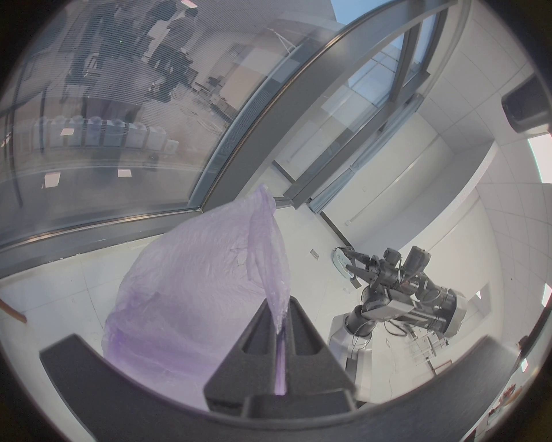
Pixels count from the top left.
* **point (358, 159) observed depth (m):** 2.30
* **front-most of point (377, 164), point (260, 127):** point (260, 127)
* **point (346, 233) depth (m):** 2.88
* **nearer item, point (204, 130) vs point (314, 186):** point (204, 130)
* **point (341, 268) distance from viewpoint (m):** 1.77
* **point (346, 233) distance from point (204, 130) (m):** 3.02
